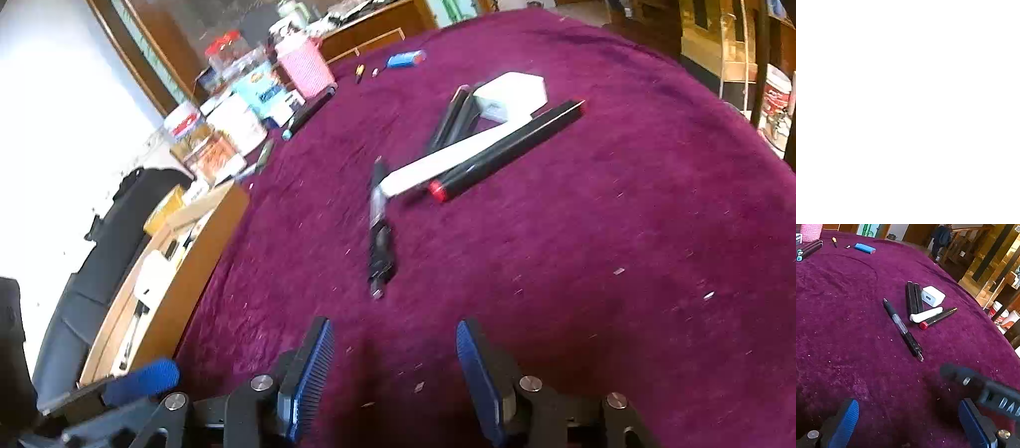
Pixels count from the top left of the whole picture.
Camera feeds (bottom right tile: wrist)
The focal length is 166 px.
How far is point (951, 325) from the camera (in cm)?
33.1
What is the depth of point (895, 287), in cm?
35.2
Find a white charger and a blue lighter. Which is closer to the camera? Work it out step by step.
White charger: pixel (933, 296), depth ~ 34.4 cm
Blue lighter: pixel (864, 248), depth ~ 44.4 cm
Comparison: 34.4 < 44.4
Closer to the camera: white charger
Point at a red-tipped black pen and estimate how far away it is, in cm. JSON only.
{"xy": [938, 318], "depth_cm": 30.8}
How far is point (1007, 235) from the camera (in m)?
1.402
